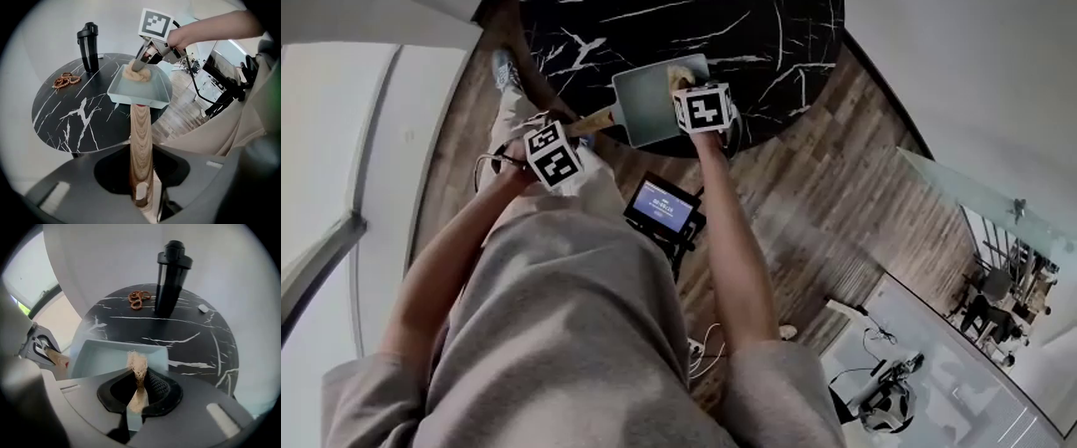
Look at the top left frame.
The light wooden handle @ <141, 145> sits 9 centimeters from the camera.
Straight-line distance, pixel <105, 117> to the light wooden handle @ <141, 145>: 11 centimeters.
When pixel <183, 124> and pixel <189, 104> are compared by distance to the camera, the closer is pixel <183, 124>.
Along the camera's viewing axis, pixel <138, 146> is 9 centimeters out.
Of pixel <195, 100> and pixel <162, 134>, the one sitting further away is pixel <195, 100>.
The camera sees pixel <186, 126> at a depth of 110 centimeters.
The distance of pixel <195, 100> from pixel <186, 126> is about 120 centimeters.
